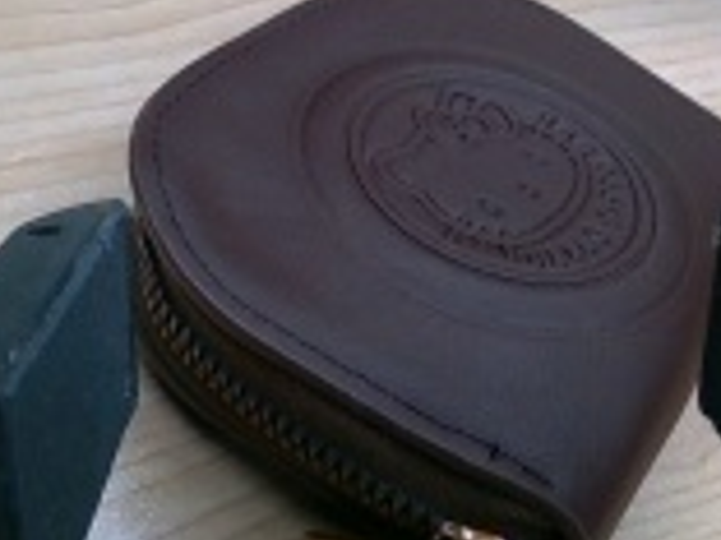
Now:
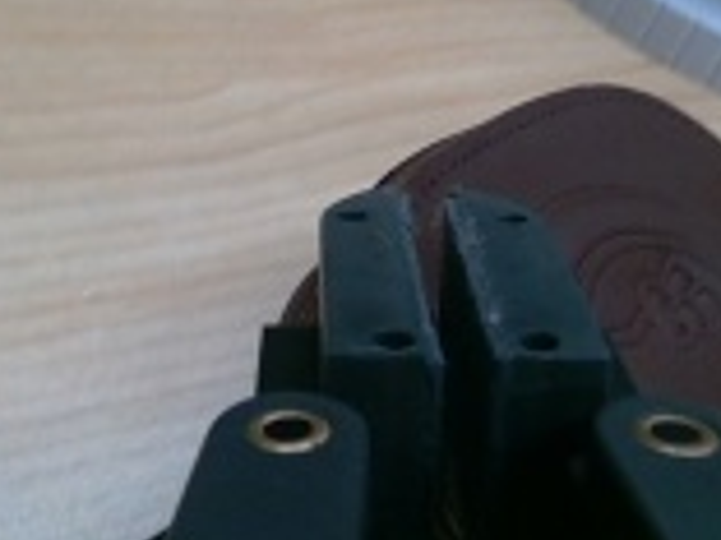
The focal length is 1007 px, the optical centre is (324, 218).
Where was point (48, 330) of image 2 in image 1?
out of view
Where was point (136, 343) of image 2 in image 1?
[68, 200]
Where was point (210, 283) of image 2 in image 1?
hidden
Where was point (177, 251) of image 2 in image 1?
[105, 116]
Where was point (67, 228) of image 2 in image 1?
out of view
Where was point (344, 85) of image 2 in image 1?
out of view
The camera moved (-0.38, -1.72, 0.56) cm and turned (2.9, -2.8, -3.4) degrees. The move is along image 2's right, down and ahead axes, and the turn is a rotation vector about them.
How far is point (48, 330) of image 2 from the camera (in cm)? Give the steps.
In image 1: out of view, so can't triangulate
Depth ≈ 16.3 cm
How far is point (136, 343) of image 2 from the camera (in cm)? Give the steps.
In image 1: (68, 200)
Lens distortion: small
With the camera's turn undone = (68, 200) rotated by (-2.9, 2.8, 3.4) degrees = (120, 237)
Parallax in y = 237 - 343 = -106 px
Pixels from centre = 237 - 218 = 19 px
Depth = (focal length × move down - pixels from centre × move ahead) / parallax = (1007 × (-1.72) - 19 × 0.56) / (-106) = (-1732.04 - 10.64) / (-106) = -1742.68 / (-106) = 16.4 cm
